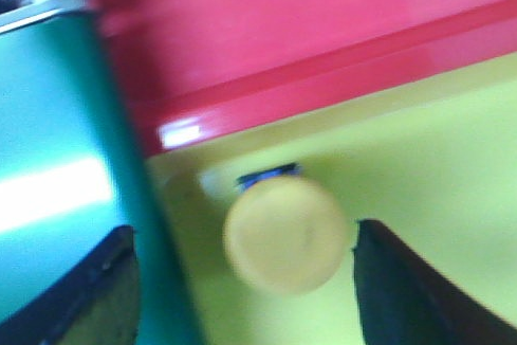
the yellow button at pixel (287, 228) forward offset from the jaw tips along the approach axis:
43 millimetres
